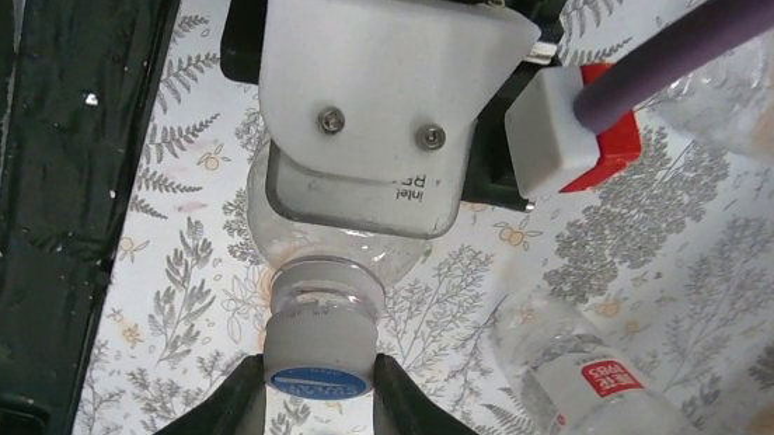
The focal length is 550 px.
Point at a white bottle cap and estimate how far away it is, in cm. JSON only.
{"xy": [320, 350], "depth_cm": 13.3}
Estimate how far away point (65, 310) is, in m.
0.352
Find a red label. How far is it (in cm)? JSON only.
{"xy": [610, 378], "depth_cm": 28.6}
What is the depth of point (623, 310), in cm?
38.3
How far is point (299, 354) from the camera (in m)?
0.133
